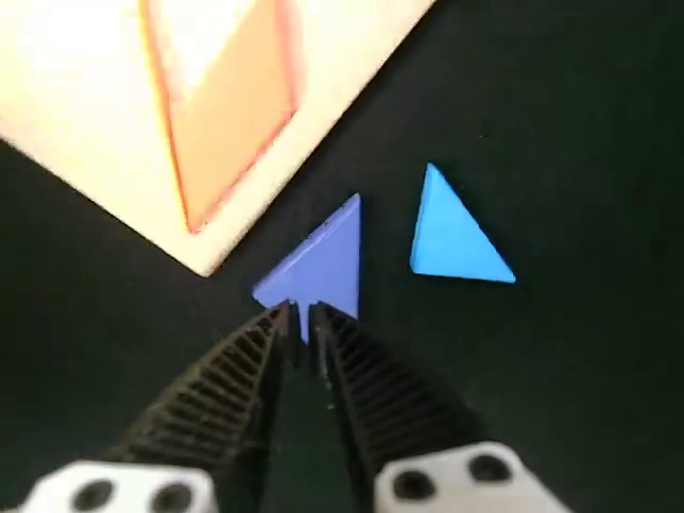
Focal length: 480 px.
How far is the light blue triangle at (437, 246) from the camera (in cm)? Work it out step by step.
Physical size ~ 2.5 cm
Endpoints: (410, 266), (475, 220)
Apparent size = sqrt((475 - 410)**2 + (266 - 220)**2) = 80 px
Distance = focal length * physical size / apparent size = 480 * 2.5 / 80 = 15.0 cm
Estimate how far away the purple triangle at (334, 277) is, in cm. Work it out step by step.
Physical size ~ 2.8 cm
Endpoints: (302, 242), (358, 303)
Apparent size = sqrt((358 - 302)**2 + (303 - 242)**2) = 83 px
Distance = focal length * physical size / apparent size = 480 * 2.8 / 83 = 16.2 cm
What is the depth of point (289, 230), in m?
0.16
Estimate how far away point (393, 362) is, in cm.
10.4
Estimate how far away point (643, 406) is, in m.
0.19
